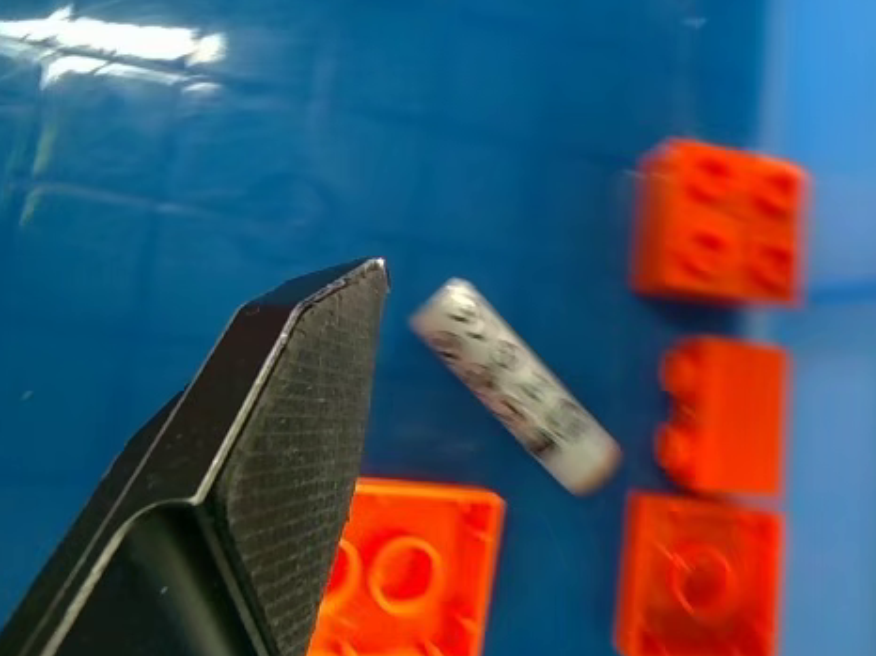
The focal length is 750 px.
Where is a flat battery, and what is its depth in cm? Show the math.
Location: (512, 388)
Edges: (432, 296), (604, 480)
Size in the image = sqrt((604 - 432)**2 + (480 - 296)**2) = 252 px
True size ~ 4.8 cm
Depth = focal length * true size / size in the image = 750 * 4.8 / 252 = 14.3 cm
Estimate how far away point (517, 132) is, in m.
0.16
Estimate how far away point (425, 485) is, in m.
0.13
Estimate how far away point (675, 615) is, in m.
0.14
